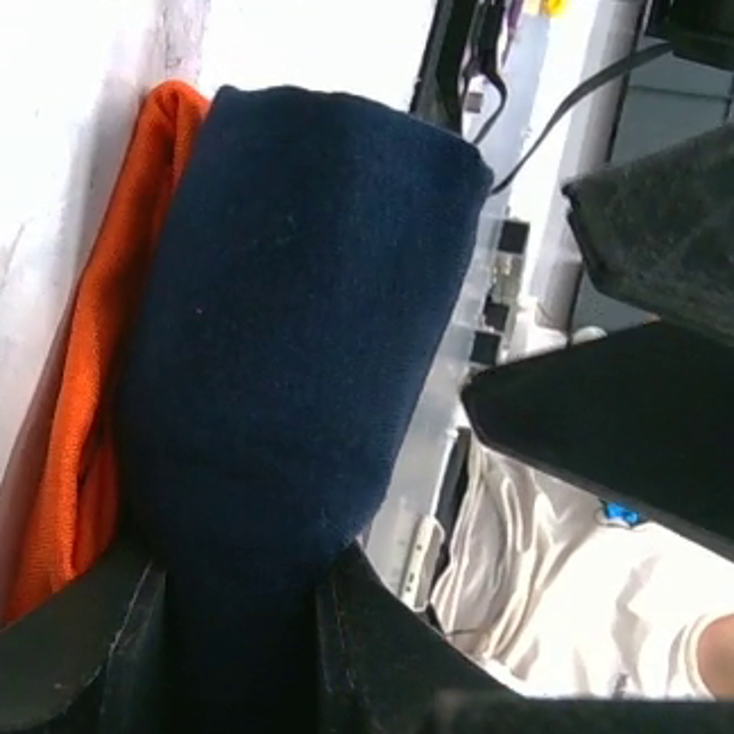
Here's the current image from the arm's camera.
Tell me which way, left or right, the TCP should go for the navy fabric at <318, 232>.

right

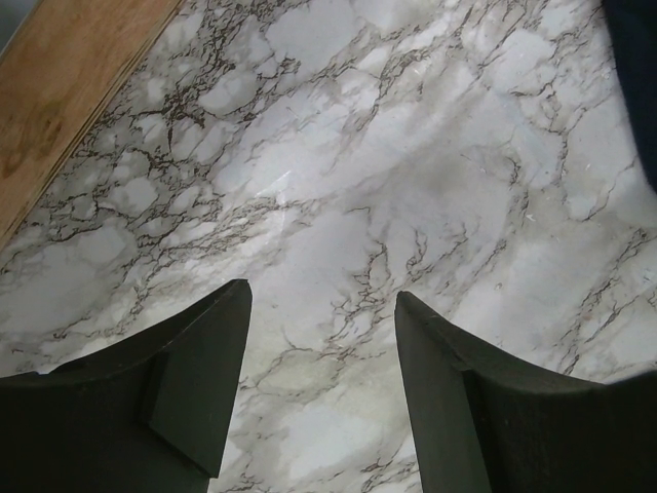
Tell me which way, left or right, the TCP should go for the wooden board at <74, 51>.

left

